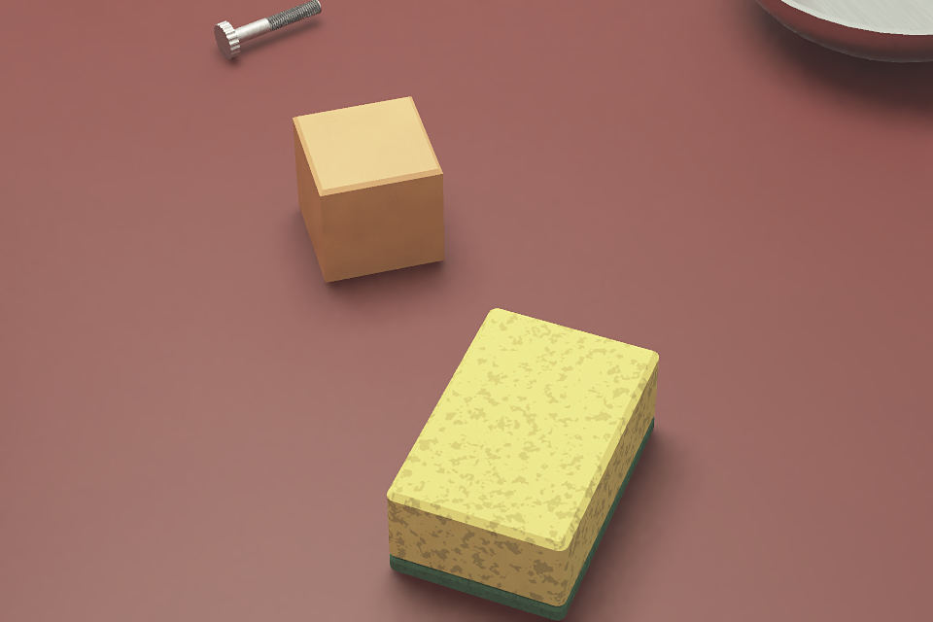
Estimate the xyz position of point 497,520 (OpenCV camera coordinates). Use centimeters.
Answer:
(0.9, 6.3, 71.2)

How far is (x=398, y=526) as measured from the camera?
28.64 inches

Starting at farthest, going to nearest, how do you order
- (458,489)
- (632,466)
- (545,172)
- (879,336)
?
(545,172) → (879,336) → (632,466) → (458,489)

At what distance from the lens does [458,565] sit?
729mm

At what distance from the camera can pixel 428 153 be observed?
2.697 feet

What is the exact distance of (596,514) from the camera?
0.734 m

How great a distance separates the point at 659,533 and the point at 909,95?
244mm

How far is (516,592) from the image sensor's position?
0.727 meters

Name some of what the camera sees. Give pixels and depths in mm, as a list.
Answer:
- bolt (259,27): 929 mm

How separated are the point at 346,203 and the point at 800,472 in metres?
0.179

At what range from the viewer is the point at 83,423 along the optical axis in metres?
0.791

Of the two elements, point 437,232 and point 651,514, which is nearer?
point 651,514

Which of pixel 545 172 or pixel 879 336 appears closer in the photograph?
pixel 879 336

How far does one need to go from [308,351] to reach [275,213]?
0.072 m

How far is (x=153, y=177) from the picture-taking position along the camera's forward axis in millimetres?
880

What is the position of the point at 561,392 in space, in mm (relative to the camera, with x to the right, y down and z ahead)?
(30, 26, 750)

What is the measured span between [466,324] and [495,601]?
0.405 ft

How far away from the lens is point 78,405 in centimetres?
79.6
